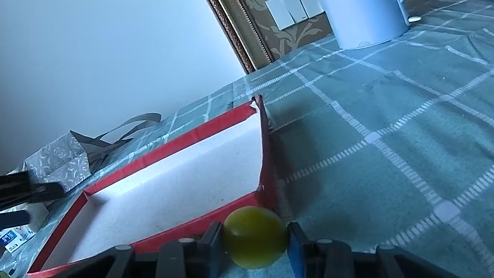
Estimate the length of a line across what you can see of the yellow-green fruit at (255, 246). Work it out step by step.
True span: about 3.0 cm
Edges: (255, 206), (255, 269)
Apparent span = 269 - 206 = 63 px
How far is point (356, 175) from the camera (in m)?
0.21
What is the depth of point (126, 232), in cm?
29.1
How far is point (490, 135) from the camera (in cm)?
15.8
